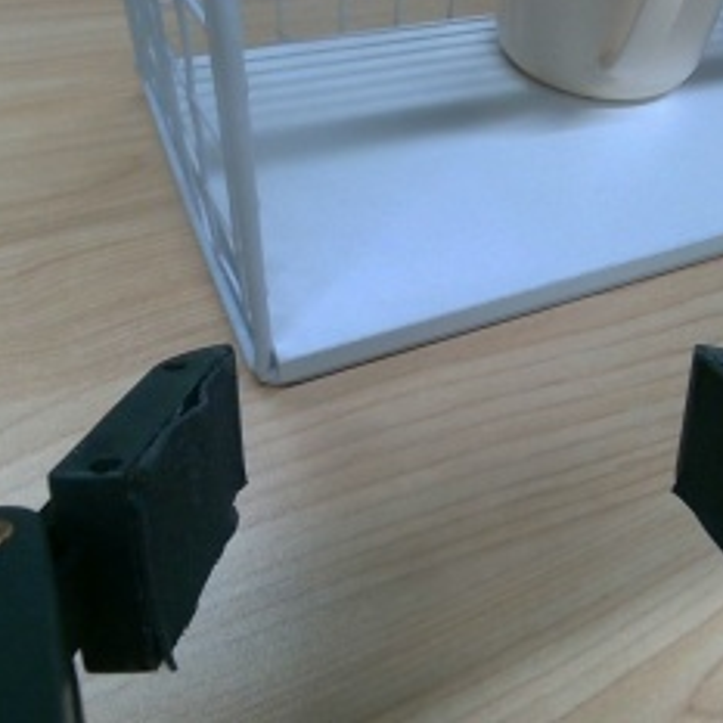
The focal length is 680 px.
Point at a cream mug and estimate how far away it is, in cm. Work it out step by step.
Pixel: (606, 35)
Edges: (501, 38), (705, 38)
Size in the image = 705 − 501 = 204 px
True size ≈ 7.6 cm
Depth = focal length × true size / size in the image = 680 × 7.6 / 204 = 25.3 cm
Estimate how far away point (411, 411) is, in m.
0.188
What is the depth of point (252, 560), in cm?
15.8
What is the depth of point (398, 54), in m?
0.275
